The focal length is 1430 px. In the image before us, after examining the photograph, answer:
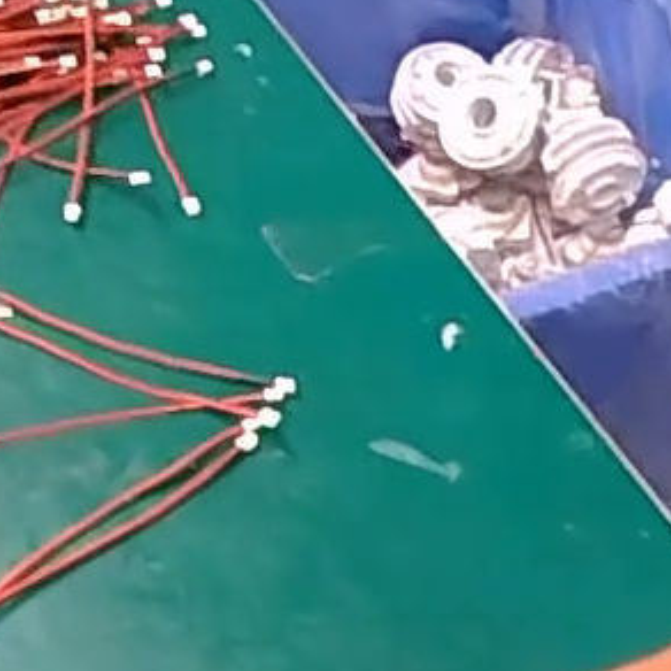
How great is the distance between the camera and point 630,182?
3.143ft

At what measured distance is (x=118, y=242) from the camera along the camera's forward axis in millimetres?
439

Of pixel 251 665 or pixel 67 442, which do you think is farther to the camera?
pixel 67 442

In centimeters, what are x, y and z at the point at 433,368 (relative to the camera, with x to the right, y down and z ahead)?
(2.8, 1.0, 40.9)

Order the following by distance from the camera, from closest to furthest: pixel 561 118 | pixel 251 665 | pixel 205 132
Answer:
pixel 251 665 < pixel 205 132 < pixel 561 118

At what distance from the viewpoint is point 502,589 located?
360 mm

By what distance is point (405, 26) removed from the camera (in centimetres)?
101.1

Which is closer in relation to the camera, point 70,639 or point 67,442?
point 70,639

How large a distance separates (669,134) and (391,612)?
2.356ft

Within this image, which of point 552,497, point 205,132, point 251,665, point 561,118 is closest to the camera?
point 251,665

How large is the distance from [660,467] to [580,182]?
0.774 feet

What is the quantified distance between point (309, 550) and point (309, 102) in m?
0.18

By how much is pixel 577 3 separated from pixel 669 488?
0.37 meters

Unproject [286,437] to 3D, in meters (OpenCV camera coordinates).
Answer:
(-0.014, 0.028, 0.389)

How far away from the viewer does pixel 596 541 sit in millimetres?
370

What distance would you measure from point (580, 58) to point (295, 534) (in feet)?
2.40

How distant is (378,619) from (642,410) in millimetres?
428

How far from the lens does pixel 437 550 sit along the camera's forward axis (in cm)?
36.8

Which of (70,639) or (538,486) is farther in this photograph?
(538,486)

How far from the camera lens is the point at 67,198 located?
17.69 inches

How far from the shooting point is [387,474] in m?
0.38

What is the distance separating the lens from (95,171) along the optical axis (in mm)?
455

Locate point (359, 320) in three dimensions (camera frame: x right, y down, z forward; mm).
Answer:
(7, -4, 420)
